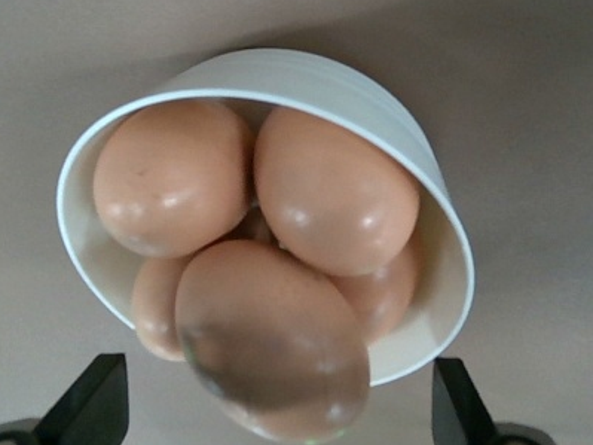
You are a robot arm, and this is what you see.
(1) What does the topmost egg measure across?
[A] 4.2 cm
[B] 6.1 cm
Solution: B
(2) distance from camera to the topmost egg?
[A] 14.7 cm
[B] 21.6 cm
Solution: A
